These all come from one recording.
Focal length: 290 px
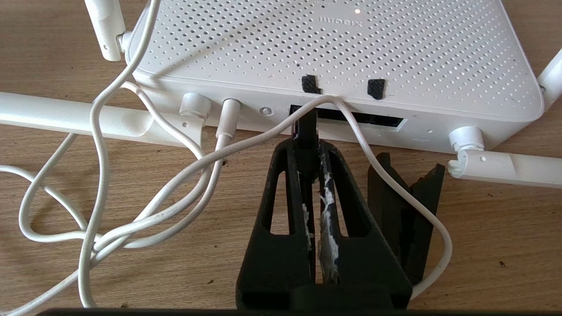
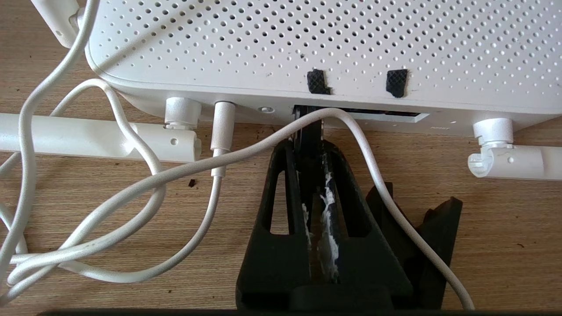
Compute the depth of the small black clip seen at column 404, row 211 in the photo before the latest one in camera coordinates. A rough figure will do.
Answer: 14 centimeters
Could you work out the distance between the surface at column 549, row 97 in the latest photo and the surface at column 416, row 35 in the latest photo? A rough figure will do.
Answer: 6 centimeters
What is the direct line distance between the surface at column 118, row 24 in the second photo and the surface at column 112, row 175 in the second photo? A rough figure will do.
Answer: 6 centimeters
